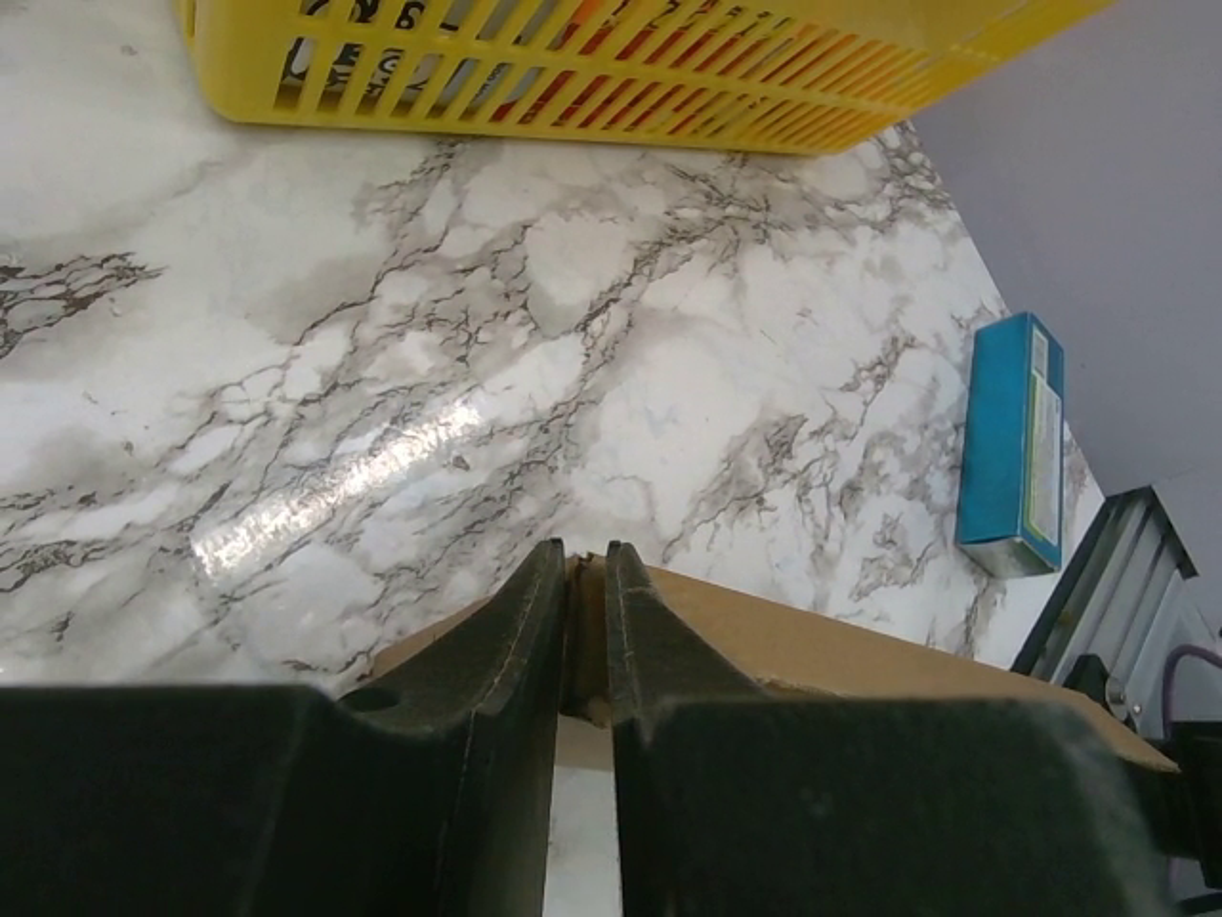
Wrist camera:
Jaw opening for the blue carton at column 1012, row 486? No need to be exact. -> 6cm
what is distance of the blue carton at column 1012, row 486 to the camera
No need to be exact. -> 45cm
